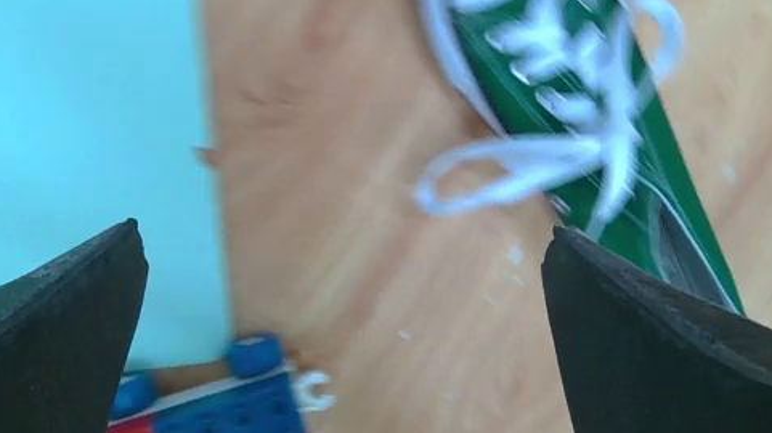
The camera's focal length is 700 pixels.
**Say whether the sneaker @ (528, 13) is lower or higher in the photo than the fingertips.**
Higher.

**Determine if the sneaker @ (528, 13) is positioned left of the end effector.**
No.

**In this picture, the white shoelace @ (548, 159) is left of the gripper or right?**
Right.

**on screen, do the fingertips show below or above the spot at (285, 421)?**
Above.

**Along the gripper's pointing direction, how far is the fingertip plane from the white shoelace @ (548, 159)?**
About 4.6 inches.

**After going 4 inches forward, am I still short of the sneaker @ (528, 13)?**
Yes.

